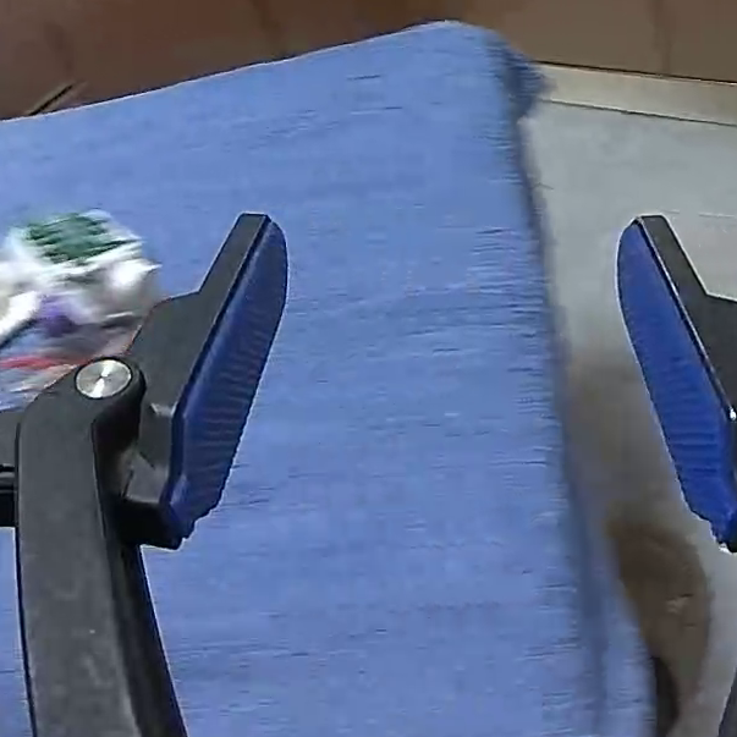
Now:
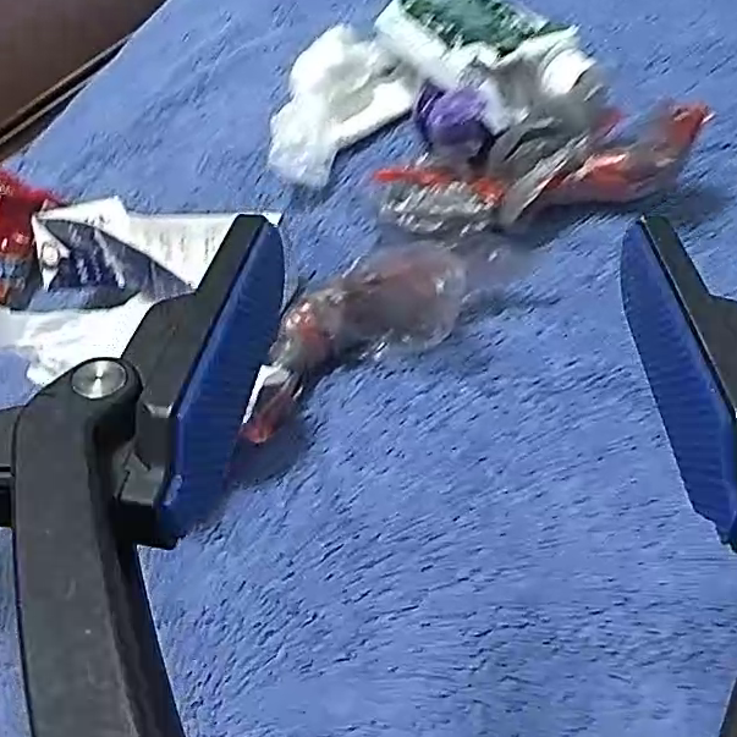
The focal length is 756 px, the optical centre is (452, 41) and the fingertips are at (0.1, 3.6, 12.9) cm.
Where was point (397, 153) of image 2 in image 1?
[28, 346]
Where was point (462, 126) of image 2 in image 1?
[55, 323]
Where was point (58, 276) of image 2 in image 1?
out of view
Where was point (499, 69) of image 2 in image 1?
[81, 277]
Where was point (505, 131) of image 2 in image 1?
[87, 324]
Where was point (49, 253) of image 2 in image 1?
out of view
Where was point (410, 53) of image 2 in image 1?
[30, 269]
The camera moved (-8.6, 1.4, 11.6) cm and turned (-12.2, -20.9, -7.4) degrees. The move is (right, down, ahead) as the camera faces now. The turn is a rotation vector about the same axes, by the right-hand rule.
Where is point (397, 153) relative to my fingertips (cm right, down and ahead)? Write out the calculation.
Same point in image 1: (28, 346)
Lens distortion: too large to triangulate
Depth by eye ≈ 35.0 cm
Right of the camera = (x - centre x) · depth / focal length = (397 - 452) · 35.0 / 756 = -2.5 cm
Down from the camera = (y - centre y) · depth / focal length = (153 - 41) · 35.0 / 756 = 5.2 cm
Offset = (right, down, depth) - fingertips = (-2.5, 5.2, 35.0) - (0.1, 3.6, 12.9) = (-2.6, 1.6, 22.1) cm
Between the fingers? no
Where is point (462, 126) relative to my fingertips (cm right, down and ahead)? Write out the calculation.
Same point in image 1: (55, 323)
Lens distortion: too large to triangulate
Depth by eye ≈ 30.9 cm
Right of the camera = (x - centre x) · depth / focal length = (462 - 452) · 30.9 / 756 = 0.4 cm
Down from the camera = (y - centre y) · depth / focal length = (126 - 41) · 30.9 / 756 = 3.5 cm
Offset = (right, down, depth) - fingertips = (0.4, 3.5, 30.9) - (0.1, 3.6, 12.9) = (0.3, -0.1, 18.0) cm
Between the fingers? no
